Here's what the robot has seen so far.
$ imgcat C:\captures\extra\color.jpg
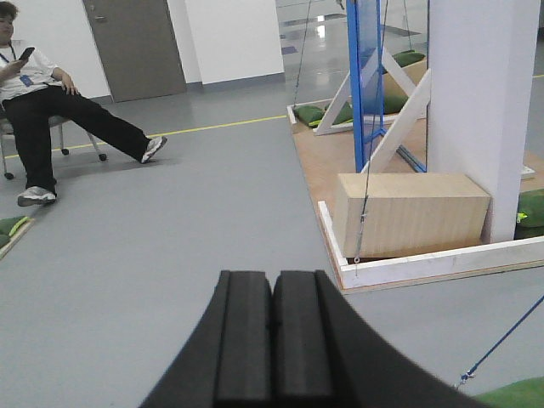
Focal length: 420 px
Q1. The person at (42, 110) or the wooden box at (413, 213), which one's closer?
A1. wooden box

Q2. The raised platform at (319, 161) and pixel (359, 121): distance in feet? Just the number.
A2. 2.0

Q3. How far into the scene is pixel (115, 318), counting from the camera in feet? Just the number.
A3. 5.1

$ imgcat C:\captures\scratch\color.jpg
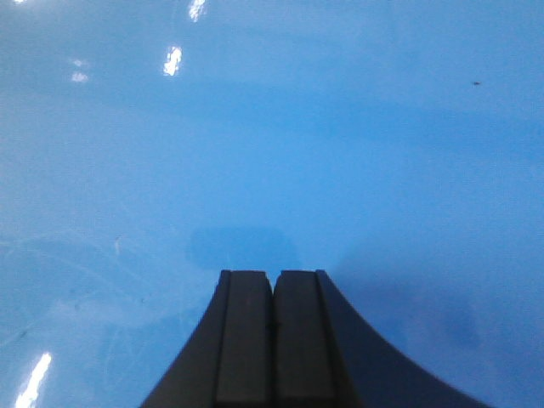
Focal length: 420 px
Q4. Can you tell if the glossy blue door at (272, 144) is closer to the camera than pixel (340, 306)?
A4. no

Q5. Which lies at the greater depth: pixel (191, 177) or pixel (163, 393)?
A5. pixel (191, 177)

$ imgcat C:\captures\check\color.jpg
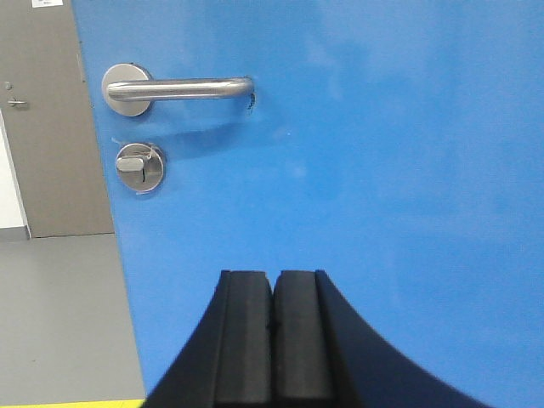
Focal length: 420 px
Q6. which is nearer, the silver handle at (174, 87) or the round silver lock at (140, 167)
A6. silver handle

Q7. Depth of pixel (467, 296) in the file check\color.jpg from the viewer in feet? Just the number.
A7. 1.6

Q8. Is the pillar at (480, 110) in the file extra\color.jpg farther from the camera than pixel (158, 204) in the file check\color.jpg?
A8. yes

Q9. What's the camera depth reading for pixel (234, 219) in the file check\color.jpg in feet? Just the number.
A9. 1.5

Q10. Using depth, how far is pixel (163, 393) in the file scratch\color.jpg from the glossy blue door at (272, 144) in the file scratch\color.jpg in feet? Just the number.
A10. 0.4

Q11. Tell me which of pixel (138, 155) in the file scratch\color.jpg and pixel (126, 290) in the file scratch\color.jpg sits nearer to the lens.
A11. pixel (126, 290) in the file scratch\color.jpg

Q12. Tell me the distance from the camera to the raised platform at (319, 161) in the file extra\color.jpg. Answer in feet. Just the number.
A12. 8.5

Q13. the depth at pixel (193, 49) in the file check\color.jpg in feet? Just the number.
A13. 1.4

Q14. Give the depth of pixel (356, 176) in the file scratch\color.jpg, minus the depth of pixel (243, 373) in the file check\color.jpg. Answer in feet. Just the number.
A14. 0.3

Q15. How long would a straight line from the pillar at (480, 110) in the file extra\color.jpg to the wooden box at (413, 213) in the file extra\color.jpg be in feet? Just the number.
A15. 1.4

